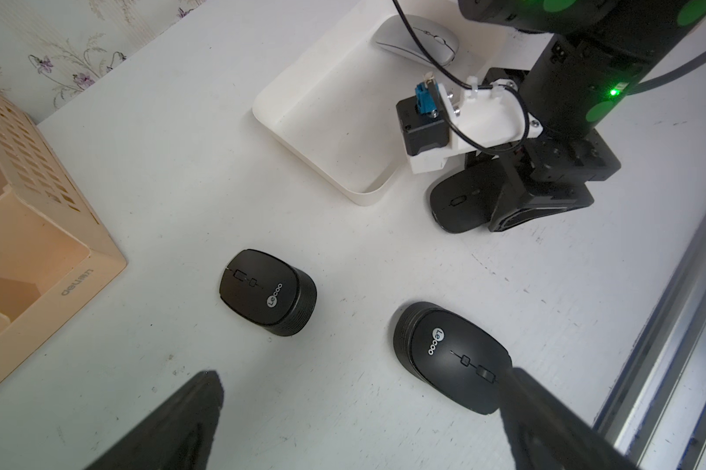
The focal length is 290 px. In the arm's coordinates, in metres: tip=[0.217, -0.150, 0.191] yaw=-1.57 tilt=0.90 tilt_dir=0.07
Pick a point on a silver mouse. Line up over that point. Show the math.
Silver mouse: pixel (437, 37)
Where the gripper would land: (381, 367)
Offset right in the picture ~ 0.085 m
Offset up in the picture ~ 0.354 m
Picture right, in the arm's axes = (cos(yaw), sin(yaw)) = (cos(-1.57), sin(-1.57)) = (0.001, -1.000)
Picture up, in the arm's axes = (-sin(yaw), cos(yaw)) = (1.000, 0.001)
Move = offset right * picture right + offset up * picture up = 0.085 * (0.001, -1.000) + 0.354 * (1.000, 0.001) = (0.354, -0.085) m
Goal = tip + move = (0.217, -0.150) + (0.354, -0.085) = (0.571, -0.235) m
Length of the move = sqrt(0.354**2 + (-0.085)**2) = 0.364 m
Lined up already (within 0.02 m)? 0.364 >= 0.02, so no
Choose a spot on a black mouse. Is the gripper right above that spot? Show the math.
Black mouse: pixel (446, 350)
Where the gripper would land: (381, 367)
Offset right in the picture ~ 0.053 m
Offset up in the picture ~ 0.012 m
Picture right, in the arm's axes = (cos(yaw), sin(yaw)) = (cos(-1.57), sin(-1.57)) = (0.001, -1.000)
Picture up, in the arm's axes = (-sin(yaw), cos(yaw)) = (1.000, 0.001)
Move = offset right * picture right + offset up * picture up = 0.053 * (0.001, -1.000) + 0.012 * (1.000, 0.001) = (0.012, -0.053) m
Goal = tip + move = (0.217, -0.150) + (0.012, -0.053) = (0.229, -0.203) m
Length of the move = sqrt(0.012**2 + (-0.053)**2) = 0.054 m
Lined up (within 0.02 m)? 0.054 >= 0.02, so no
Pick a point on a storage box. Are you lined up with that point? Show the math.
Storage box: pixel (32, 252)
Where the gripper would land: (381, 367)
Offset right in the picture ~ -0.343 m
Offset up in the picture ~ 0.100 m
Picture right, in the arm's axes = (cos(yaw), sin(yaw)) = (cos(-1.57), sin(-1.57)) = (0.001, -1.000)
Picture up, in the arm's axes = (-sin(yaw), cos(yaw)) = (1.000, 0.001)
Move = offset right * picture right + offset up * picture up = -0.343 * (0.001, -1.000) + 0.100 * (1.000, 0.001) = (0.100, 0.343) m
Goal = tip + move = (0.217, -0.150) + (0.100, 0.343) = (0.317, 0.193) m
Length of the move = sqrt(0.100**2 + 0.343**2) = 0.357 m
Lined up (within 0.02 m)? 0.357 >= 0.02, so no
